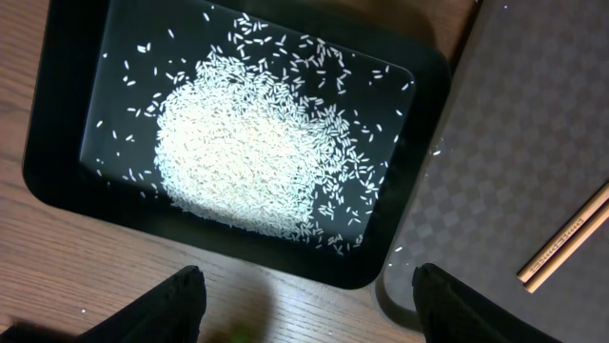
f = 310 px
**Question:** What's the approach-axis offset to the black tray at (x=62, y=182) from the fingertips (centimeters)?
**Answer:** 14.1

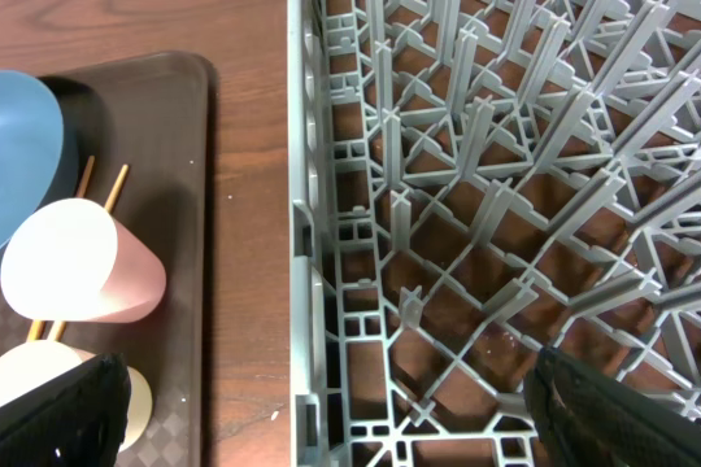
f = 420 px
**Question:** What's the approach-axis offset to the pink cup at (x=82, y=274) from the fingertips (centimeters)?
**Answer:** 14.1

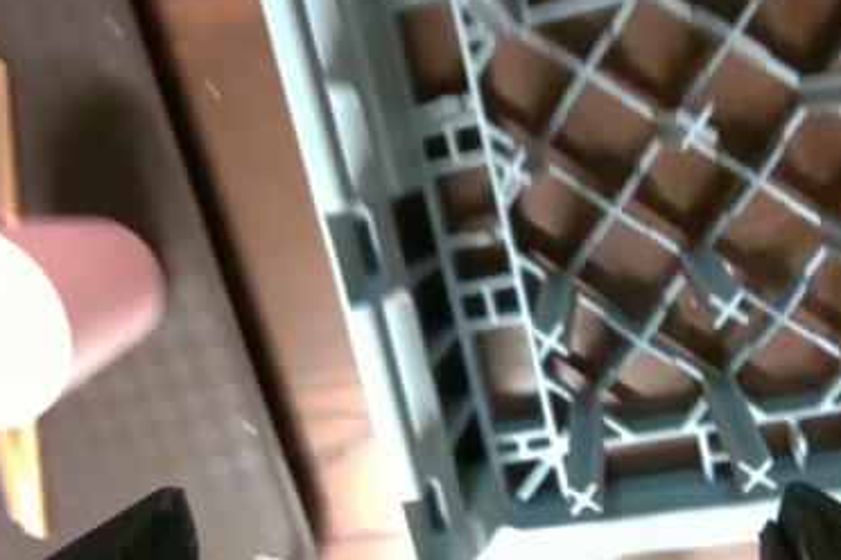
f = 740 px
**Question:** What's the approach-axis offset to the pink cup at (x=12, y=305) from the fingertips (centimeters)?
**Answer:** 15.9

